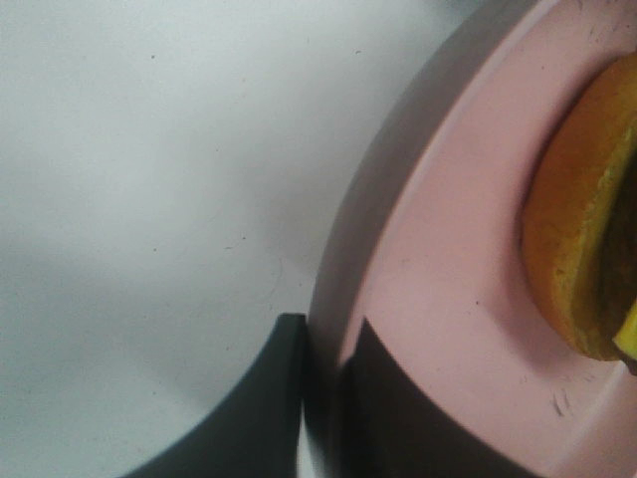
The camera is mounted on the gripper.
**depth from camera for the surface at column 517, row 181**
14.2 cm

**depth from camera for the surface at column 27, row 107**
16.3 cm

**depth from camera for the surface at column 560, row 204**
13.8 cm

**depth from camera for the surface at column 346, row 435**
9.0 cm

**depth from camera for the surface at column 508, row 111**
12.8 cm

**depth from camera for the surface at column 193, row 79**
18.6 cm

